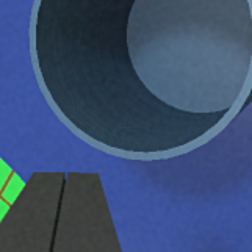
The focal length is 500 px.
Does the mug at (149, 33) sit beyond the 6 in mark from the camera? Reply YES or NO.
YES

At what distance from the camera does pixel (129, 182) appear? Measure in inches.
11.7 in

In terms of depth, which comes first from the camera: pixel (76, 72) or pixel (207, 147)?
pixel (76, 72)

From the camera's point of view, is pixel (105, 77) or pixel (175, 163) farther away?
pixel (175, 163)

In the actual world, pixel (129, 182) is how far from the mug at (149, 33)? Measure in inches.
3.5 in

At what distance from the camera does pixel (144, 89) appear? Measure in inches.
10.8 in

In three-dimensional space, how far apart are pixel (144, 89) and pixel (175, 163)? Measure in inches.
1.8 in

